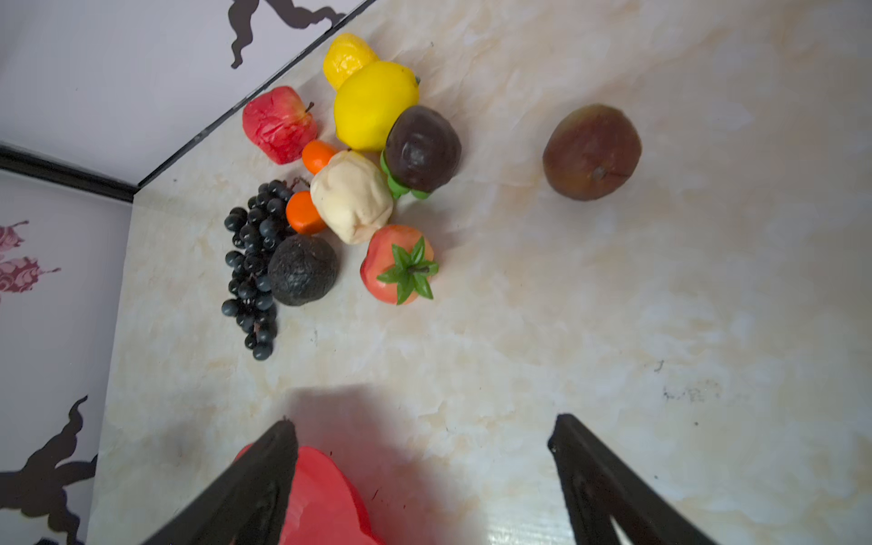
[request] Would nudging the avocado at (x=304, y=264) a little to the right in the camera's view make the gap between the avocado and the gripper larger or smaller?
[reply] Smaller
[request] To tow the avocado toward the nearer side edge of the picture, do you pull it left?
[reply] Yes
